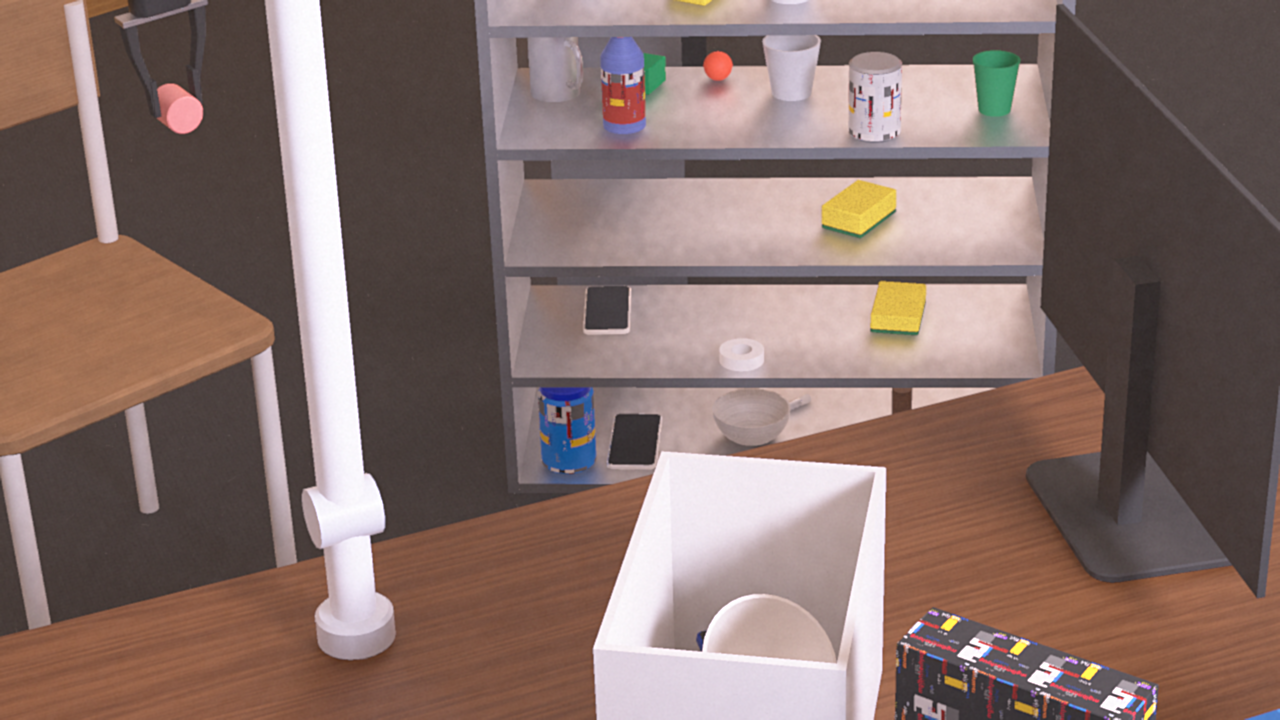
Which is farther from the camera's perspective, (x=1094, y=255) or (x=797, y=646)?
(x=1094, y=255)

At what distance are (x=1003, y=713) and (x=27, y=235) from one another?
316.3 centimetres

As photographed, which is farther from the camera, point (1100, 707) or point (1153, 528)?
point (1153, 528)

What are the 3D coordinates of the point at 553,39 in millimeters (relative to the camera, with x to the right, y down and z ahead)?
(-125, -465, 3620)

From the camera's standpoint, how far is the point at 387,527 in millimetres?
3739

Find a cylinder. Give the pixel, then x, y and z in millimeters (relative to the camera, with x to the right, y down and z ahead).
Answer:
(179, 109), at (-468, -255, 2539)

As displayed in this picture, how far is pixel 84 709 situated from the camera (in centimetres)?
228.7

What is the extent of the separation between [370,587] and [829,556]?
1.418 feet

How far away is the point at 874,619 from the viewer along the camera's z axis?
2178 millimetres

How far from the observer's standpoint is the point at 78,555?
12.138 ft

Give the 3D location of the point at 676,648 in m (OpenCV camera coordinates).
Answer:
(0.034, 0.268, 2.322)

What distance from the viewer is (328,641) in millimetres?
2334

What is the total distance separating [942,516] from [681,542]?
37.3 cm

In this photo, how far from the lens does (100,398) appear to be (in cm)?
318.0

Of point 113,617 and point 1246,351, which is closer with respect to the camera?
point 1246,351

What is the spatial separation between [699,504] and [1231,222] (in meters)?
0.529

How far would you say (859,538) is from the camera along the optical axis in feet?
7.296

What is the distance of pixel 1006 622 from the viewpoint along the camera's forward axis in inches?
92.88
